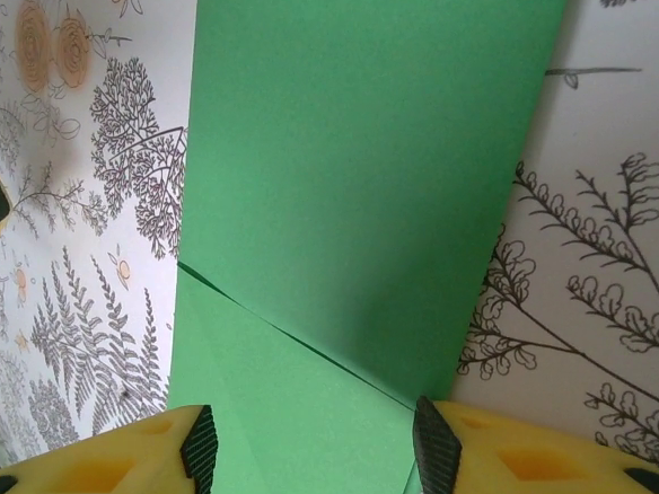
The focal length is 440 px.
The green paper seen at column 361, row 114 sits 7 cm from the gripper's fingertips.
